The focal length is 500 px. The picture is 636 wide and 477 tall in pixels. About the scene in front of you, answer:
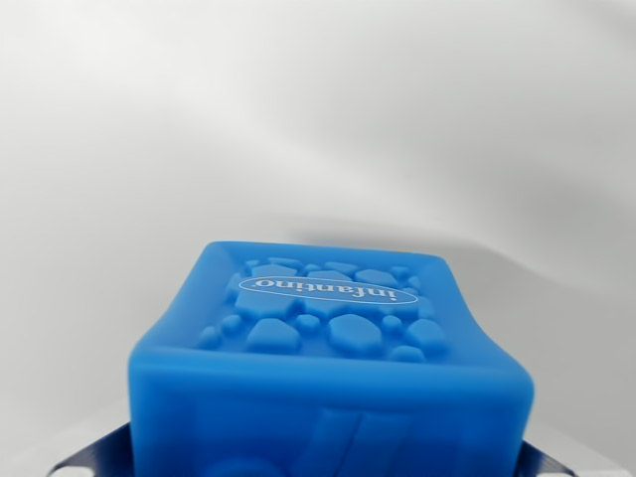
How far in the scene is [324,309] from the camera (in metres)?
0.084

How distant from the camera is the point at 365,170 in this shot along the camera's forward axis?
0.456ft

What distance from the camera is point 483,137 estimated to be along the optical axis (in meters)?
0.137

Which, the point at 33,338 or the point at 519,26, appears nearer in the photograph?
the point at 519,26

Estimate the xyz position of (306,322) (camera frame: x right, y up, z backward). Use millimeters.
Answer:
(-3, -13, -81)

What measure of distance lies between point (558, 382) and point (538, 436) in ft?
0.266

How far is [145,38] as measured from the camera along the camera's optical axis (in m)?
0.129

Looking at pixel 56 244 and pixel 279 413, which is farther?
pixel 56 244

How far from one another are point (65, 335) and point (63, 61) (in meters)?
0.079

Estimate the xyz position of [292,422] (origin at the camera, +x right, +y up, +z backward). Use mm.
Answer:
(-5, -26, -72)

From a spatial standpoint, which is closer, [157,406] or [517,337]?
[157,406]

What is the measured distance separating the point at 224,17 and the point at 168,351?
9.1 centimetres

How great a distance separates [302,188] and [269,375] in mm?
78

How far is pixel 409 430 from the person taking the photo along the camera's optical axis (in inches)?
2.90

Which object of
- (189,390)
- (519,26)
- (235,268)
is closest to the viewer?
(189,390)

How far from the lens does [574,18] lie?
0.420 feet

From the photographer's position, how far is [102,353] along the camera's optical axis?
0.155 m

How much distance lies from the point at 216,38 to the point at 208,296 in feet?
0.242

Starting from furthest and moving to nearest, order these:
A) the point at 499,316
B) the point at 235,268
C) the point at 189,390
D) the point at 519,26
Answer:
1. the point at 499,316
2. the point at 519,26
3. the point at 235,268
4. the point at 189,390

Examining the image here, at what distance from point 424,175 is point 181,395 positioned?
0.304ft

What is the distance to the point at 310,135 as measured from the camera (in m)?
0.136

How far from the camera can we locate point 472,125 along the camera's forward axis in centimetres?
13.6

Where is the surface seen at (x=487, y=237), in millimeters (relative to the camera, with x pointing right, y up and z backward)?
(46, 1, -145)
